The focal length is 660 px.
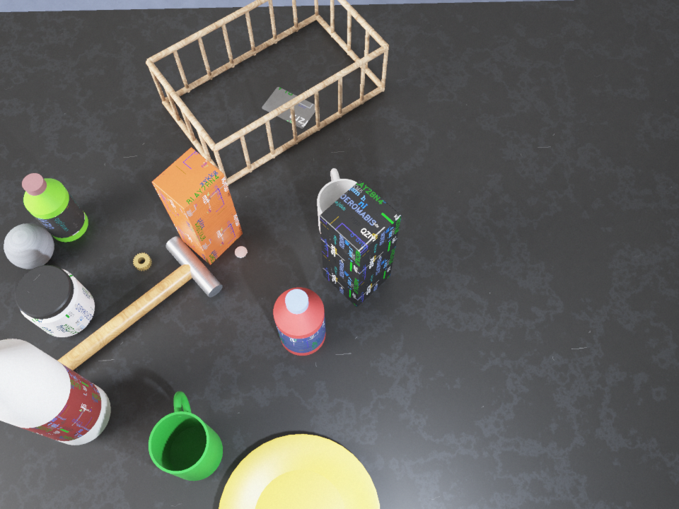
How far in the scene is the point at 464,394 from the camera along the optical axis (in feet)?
3.16

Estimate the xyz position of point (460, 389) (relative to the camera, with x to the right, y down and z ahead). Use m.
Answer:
(0.176, 0.198, 0.965)

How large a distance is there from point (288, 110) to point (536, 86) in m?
0.44

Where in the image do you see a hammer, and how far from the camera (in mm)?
(147, 302), 994 mm

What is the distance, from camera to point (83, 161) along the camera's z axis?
3.675 ft

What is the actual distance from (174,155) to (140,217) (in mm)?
125

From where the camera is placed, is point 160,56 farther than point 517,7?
No

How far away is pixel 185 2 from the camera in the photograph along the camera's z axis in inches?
94.42

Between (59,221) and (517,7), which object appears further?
(517,7)

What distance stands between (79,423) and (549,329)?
0.68m

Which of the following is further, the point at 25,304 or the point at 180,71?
the point at 180,71

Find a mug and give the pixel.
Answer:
[184, 443]

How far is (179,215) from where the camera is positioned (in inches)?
36.43

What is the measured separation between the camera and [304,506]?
0.90 meters

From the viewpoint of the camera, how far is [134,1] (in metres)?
2.40

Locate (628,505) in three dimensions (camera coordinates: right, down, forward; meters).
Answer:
(0.394, 0.343, 0.901)

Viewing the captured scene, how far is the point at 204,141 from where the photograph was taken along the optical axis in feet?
3.45

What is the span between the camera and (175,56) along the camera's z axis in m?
1.09

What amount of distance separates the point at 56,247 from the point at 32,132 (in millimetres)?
231
